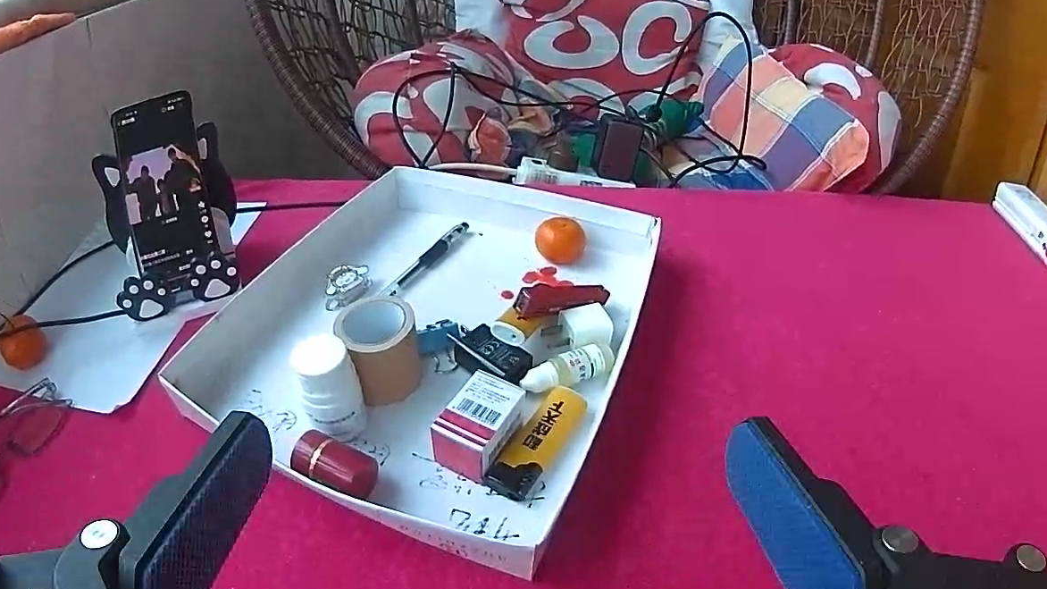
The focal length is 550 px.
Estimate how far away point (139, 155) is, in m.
0.374
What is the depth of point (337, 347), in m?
0.286
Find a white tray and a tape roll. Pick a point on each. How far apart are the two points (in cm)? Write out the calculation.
White tray: pixel (229, 366), depth ≈ 34.5 cm
Tape roll: pixel (378, 326), depth ≈ 33.3 cm
Offset in the image plane ≈ 11.6 cm
Depth offset = 34.5 - 33.3 = 1.2 cm
Straight-line distance = √(offset in the image plane² + depth offset²) = √(11.6² + 1.2²) = 11.7 cm
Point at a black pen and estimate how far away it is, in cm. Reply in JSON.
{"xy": [438, 249], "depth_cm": 45.3}
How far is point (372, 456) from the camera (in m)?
0.298
